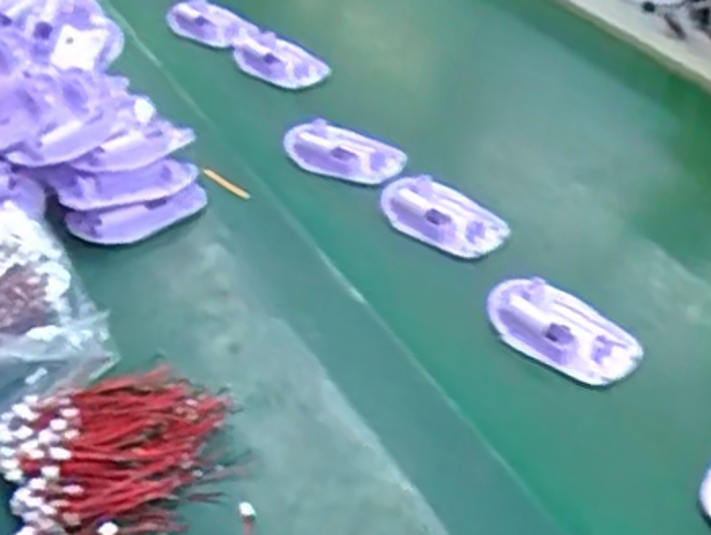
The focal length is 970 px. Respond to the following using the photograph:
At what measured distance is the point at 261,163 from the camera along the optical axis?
29.68 inches

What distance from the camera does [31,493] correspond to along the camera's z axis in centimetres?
50.2

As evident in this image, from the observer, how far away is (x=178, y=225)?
27.06 inches

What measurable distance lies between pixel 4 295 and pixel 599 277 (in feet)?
1.293

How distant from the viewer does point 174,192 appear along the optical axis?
2.309ft

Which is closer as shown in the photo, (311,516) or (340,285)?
(311,516)

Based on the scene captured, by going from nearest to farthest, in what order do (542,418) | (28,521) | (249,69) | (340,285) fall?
(28,521)
(542,418)
(340,285)
(249,69)

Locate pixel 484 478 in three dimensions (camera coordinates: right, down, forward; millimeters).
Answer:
(70, 115, 527)

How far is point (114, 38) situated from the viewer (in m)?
0.784

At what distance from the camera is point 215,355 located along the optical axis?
595 millimetres

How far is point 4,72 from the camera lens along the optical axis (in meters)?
0.715

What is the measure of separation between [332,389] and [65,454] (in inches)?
6.14

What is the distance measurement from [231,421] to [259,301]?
12.5cm

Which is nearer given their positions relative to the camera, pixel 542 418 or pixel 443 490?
pixel 443 490

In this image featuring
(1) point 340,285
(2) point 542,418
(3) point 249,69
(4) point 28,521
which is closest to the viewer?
(4) point 28,521

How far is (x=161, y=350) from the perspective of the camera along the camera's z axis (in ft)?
1.935

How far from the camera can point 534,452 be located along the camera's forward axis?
0.552 m

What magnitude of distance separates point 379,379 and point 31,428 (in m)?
0.201

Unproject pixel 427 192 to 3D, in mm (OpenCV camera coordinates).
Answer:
(52, -54, 707)

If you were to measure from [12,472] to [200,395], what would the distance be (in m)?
0.105

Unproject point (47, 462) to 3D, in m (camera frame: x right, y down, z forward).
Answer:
(-0.161, 0.103, 0.510)

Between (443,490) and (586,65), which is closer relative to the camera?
(443,490)

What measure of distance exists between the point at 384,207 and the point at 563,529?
0.925ft
